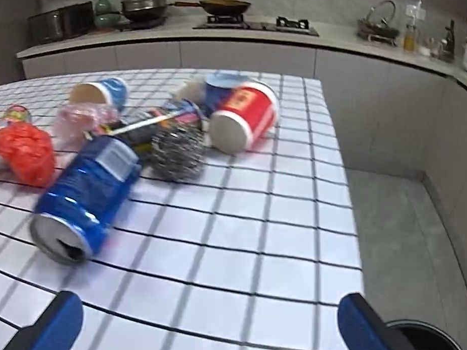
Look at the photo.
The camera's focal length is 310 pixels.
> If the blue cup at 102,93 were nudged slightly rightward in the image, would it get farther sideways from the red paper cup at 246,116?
No
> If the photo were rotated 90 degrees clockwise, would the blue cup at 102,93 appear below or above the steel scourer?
Above
